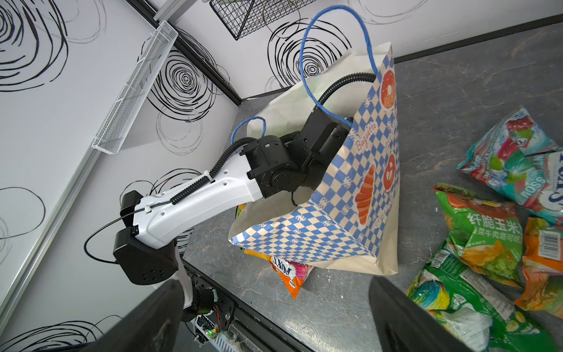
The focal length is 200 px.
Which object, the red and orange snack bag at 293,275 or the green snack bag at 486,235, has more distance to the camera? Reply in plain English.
The red and orange snack bag is the farther one.

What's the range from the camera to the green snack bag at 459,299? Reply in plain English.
Approximately 296 mm.

